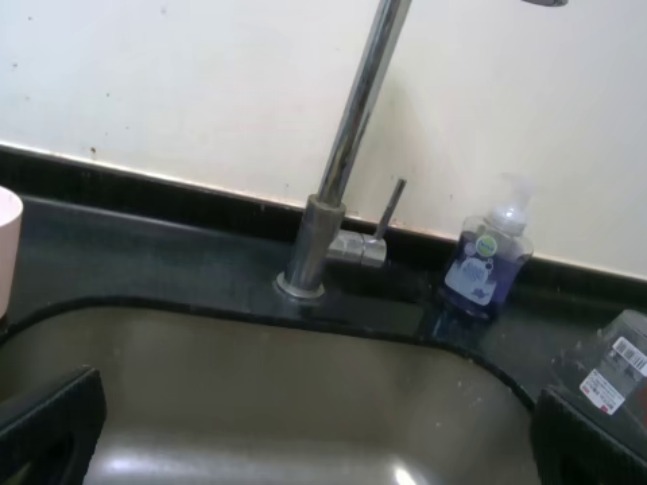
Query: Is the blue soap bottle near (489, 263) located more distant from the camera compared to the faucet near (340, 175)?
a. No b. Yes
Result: b. Yes
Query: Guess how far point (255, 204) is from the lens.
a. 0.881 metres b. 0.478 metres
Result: b. 0.478 metres
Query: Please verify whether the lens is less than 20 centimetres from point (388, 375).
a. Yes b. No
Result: b. No
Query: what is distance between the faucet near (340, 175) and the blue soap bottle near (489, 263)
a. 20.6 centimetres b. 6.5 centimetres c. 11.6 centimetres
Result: a. 20.6 centimetres
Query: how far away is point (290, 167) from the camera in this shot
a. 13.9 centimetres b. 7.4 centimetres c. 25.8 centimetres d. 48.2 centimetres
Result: d. 48.2 centimetres
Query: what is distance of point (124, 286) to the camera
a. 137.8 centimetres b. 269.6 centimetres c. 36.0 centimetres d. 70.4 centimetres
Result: c. 36.0 centimetres
